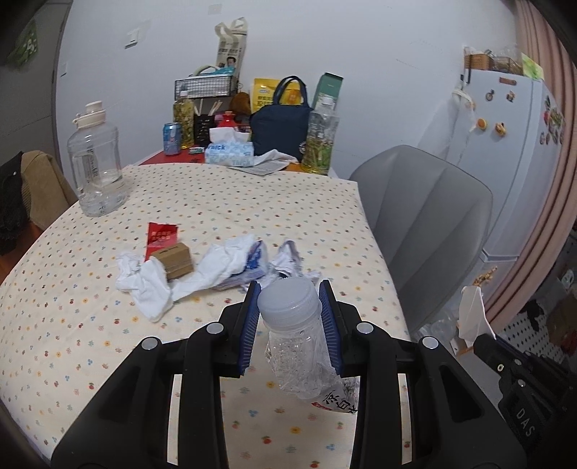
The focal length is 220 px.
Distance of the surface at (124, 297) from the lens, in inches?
8.2
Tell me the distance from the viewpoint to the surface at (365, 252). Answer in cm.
35.3
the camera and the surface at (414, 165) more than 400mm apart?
yes
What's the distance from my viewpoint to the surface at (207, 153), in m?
0.559
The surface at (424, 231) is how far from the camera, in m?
0.546
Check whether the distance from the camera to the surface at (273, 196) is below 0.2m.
no
